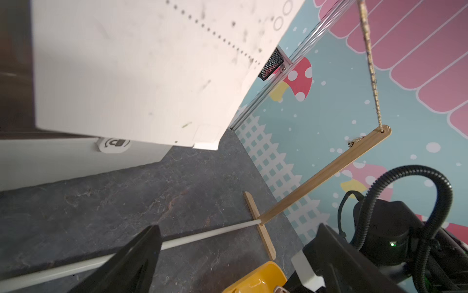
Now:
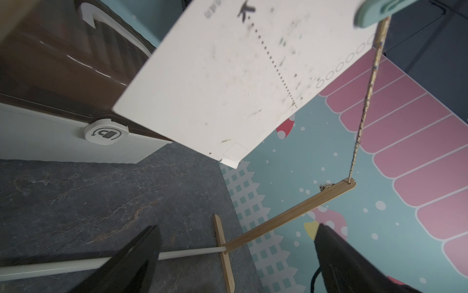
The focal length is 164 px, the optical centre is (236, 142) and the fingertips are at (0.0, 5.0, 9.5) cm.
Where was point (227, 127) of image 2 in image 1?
[177, 112]
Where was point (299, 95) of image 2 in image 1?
[254, 47]
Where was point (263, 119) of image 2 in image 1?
[219, 89]
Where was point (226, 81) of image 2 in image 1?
[143, 60]
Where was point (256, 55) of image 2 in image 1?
[161, 16]
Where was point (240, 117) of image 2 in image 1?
[186, 97]
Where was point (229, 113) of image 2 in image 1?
[170, 96]
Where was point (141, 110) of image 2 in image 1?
[70, 119]
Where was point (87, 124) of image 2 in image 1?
[97, 139]
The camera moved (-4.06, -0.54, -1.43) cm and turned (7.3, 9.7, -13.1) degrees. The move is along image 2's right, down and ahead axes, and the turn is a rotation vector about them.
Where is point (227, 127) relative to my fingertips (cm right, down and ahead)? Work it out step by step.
In image 1: (177, 112)
Lens distortion: small
Without the rotation = (177, 112) rotated by (-7.3, -9.7, 13.1) degrees = (152, 115)
Disparity in x = 152 - 227 = -75 px
Pixels from centre = 152 - 236 = -84 px
Depth = (focal length * move right - pixels from centre * move ahead) / disparity = (164 * (-4.06) - (-84) * (-1.43)) / (-75) = (-665.84 - 120.12) / (-75) = -785.96 / (-75) = 10.5 cm
Right of the camera = (x - centre x) * depth / focal length = (227 - 236) * 10.5 / 164 = -0.6 cm
Down from the camera = (y - centre y) * depth / focal length = (127 - 142) * 10.5 / 164 = -1.0 cm
From the fingertips = (right, down, depth) - fingertips = (-0.6, -1.0, 10.5) - (0.0, 5.0, 9.5) = (-0.6, -6.0, 1.0) cm
Between the fingers? no
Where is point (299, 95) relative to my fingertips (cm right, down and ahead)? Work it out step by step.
In image 1: (254, 47)
Lens distortion: small
Without the rotation = (254, 47) rotated by (-7.3, -9.7, 13.1) degrees = (243, 77)
Disparity in x = 243 - 299 = -56 px
Pixels from centre = 243 - 236 = 7 px
Depth = (focal length * move right - pixels from centre * move ahead) / disparity = (164 * (-4.06) - 7 * (-1.43)) / (-56) = (-665.84 - (-10.01)) / (-56) = -655.83 / (-56) = 11.7 cm
Right of the camera ~ 4.5 cm
Down from the camera ~ -3.1 cm
From the fingertips = (right, down, depth) - fingertips = (4.5, -3.1, 11.7) - (0.0, 5.0, 9.5) = (4.5, -8.1, 2.2) cm
Between the fingers? no
